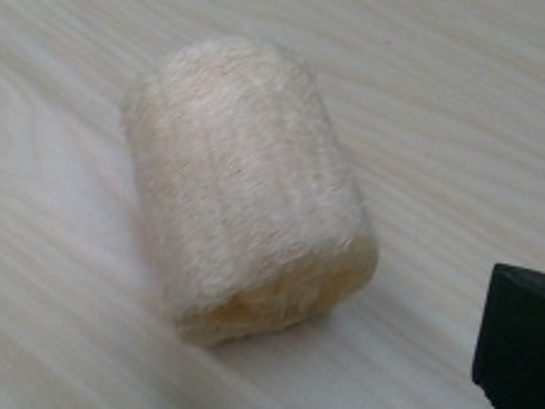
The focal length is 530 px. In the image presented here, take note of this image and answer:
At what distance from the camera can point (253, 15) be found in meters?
0.25

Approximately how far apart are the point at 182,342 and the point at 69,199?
0.221 feet

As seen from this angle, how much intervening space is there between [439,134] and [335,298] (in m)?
0.11

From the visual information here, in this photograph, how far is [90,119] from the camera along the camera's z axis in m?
0.20

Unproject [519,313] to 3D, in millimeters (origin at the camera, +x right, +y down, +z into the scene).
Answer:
(37, 17, 86)

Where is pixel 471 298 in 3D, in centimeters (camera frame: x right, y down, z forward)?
(6.6, 3.3, 19.3)

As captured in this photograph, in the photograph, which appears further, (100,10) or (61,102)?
(100,10)

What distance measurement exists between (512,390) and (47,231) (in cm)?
14.6

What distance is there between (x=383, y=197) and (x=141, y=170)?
10.1 centimetres

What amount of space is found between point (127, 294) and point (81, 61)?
0.11 metres

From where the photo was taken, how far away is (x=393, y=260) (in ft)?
0.64

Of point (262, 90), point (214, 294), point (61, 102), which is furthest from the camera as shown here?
point (61, 102)

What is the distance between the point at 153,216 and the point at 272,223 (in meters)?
0.04

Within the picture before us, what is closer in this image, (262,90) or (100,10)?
(262,90)

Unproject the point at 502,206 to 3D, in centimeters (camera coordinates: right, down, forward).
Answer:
(8.5, 0.1, 21.8)

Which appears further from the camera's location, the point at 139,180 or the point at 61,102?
the point at 61,102

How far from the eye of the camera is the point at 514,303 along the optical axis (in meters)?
0.09

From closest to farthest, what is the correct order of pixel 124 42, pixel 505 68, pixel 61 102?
1. pixel 61 102
2. pixel 124 42
3. pixel 505 68

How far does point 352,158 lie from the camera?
218 mm

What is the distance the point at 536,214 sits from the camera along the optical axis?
0.720 feet

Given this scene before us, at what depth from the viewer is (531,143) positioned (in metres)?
0.24

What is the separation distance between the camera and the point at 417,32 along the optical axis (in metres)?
0.27

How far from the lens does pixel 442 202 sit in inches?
8.43
